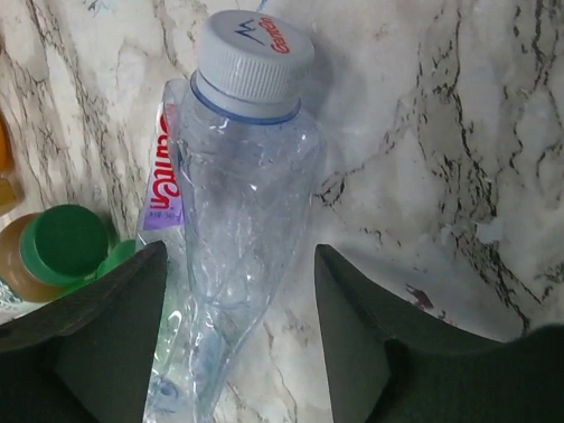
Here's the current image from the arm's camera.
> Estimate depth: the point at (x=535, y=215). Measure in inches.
The camera is 4.7 inches from the point at (x=535, y=215).
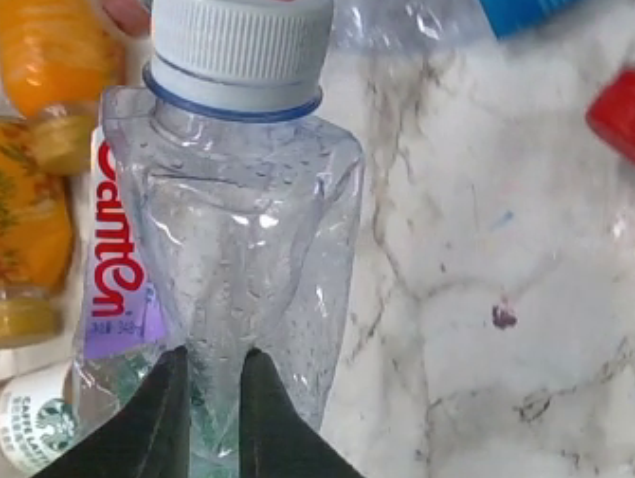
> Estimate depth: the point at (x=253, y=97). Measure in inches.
The camera is 4.9 inches from the point at (x=253, y=97).
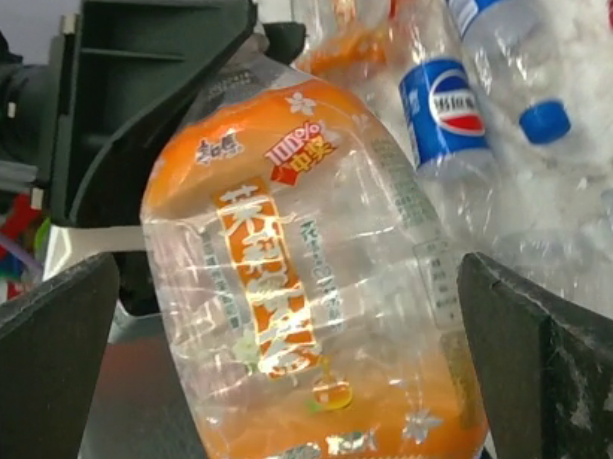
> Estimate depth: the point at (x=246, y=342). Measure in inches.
The camera is 8.3 inches from the point at (x=246, y=342).
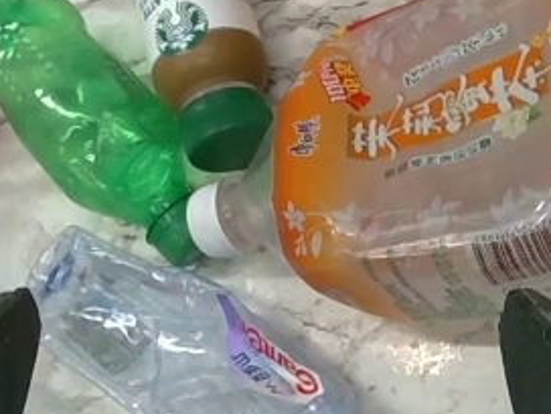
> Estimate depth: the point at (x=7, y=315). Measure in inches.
The camera is 5.4 inches from the point at (x=7, y=315).
